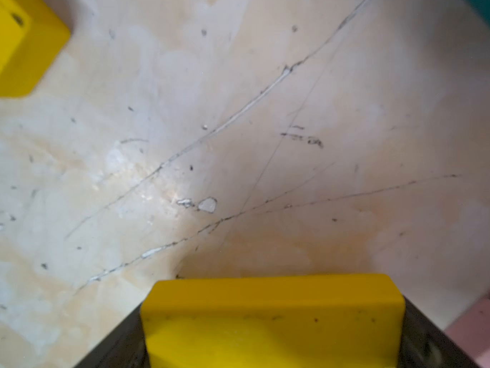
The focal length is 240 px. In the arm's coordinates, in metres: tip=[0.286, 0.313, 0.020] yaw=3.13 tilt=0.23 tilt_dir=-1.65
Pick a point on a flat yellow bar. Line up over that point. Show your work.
Flat yellow bar: at (272, 338)
Spot straight below the gripper: (266, 316)
Gap right in the image ≈ 0.002 m
Gap up in the image ≈ 0.002 m
Image right, in the arm's axes = (cos(yaw), sin(yaw)) = (cos(3.13), sin(3.13)) = (-1.000, 0.012)
Image up, in the arm's axes = (-sin(yaw), cos(yaw)) = (-0.012, -1.000)
Move = gap right × image right + gap up × image up = 0.002 × (-1.000, 0.012) + 0.002 × (-0.012, -1.000) = (-0.002, -0.002) m
Target = tip + move = (0.286, 0.313) + (-0.002, -0.002) = (0.284, 0.311) m
Length of the move = √((-0.002)² + (-0.002)²) = 0.003 m
Lined up before moving (within 0.02 m)? 0.003 < 0.02, so yes
